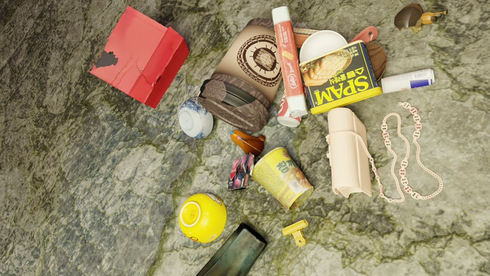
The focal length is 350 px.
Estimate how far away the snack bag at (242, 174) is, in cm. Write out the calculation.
Opposite edges: (246, 154), (237, 189)
Actual size ≈ 8.1 cm
Apparent size = √((246 − 237)² + (189 − 154)²) = 36 px
Distance = focal length × actual size / apparent size = 350 × 8.1 / 36 = 78.8 cm
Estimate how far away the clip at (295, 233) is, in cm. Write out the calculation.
Opposite edges: (299, 220), (299, 246)
Actual size ≈ 5.3 cm
Apparent size = 246 − 220 = 26 px
Distance = focal length × actual size / apparent size = 350 × 5.3 / 26 = 71.3 cm
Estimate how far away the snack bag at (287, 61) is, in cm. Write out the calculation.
Opposite edges: (279, 6), (299, 117)
Actual size ≈ 23.6 cm
Apparent size = √((299 − 279)² + (117 − 6)²) = 113 px
Distance = focal length × actual size / apparent size = 350 × 23.6 / 113 = 73.1 cm
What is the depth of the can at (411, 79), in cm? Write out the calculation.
Opposite edges: (381, 86), (434, 75)
Actual size ≈ 10.8 cm
Apparent size = √((434 − 381)² + (86 − 75)²) = 54 px
Distance = focal length × actual size / apparent size = 350 × 10.8 / 54 = 70.0 cm
